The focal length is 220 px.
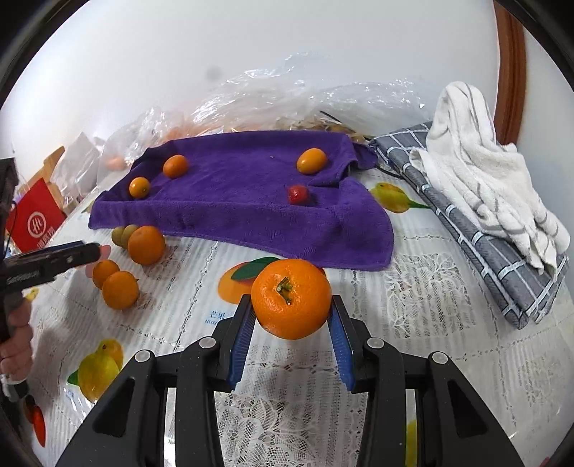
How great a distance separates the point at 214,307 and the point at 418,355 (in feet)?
0.486

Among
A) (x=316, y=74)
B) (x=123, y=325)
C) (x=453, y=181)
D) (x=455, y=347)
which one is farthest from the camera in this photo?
(x=316, y=74)

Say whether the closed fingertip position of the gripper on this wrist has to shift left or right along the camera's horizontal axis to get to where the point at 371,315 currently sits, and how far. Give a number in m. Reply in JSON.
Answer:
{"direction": "right", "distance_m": 0.054}

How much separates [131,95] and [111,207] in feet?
1.472

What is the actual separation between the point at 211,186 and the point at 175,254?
0.374 ft

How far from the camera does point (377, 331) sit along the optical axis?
132mm

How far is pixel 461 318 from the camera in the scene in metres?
0.125

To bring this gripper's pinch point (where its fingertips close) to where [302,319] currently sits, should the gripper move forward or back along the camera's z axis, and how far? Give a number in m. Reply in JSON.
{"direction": "back", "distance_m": 0.036}

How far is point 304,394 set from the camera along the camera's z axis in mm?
108

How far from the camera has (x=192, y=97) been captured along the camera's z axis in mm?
392

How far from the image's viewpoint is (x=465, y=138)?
0.173m

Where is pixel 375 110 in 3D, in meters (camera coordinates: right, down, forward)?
(0.133, -0.212, 0.285)

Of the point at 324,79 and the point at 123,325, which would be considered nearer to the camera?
the point at 123,325

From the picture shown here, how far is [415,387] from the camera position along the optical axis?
0.197 feet

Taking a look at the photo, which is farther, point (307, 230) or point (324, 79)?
point (324, 79)

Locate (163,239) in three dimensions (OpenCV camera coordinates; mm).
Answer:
(-123, -5, 187)

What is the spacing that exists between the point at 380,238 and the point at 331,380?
111 millimetres

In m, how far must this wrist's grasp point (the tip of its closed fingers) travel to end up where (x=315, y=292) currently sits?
0.036

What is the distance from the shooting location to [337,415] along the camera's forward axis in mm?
97

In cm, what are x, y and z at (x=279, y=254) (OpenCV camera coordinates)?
(-1.0, 0.8, 18.3)

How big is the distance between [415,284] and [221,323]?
0.474 feet

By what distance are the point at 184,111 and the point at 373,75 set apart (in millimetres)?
421

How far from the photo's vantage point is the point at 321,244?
0.546ft

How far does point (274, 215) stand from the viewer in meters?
0.171

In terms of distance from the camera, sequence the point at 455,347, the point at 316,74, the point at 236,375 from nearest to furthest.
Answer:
the point at 236,375 < the point at 455,347 < the point at 316,74

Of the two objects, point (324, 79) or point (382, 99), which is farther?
point (324, 79)

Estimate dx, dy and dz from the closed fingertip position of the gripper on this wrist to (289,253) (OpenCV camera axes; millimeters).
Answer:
(-2, -30, 49)
